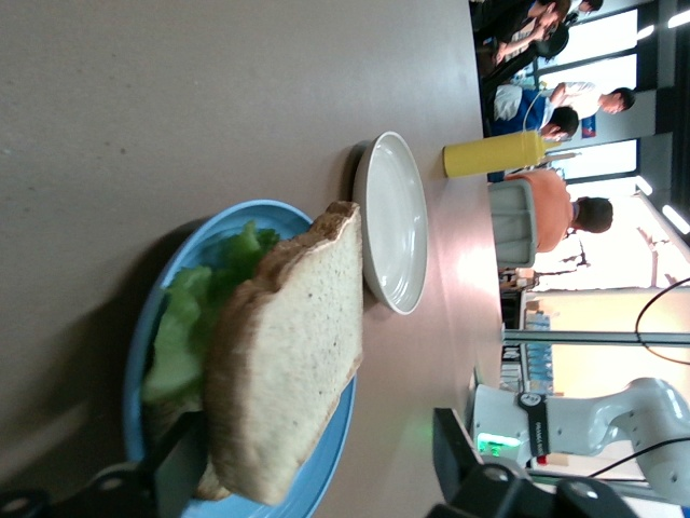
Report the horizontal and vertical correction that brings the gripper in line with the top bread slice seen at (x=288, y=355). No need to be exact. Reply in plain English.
Roughly 15 mm left and 23 mm up.

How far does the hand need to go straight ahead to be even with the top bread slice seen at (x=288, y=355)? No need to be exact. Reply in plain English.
Approximately 13 mm.

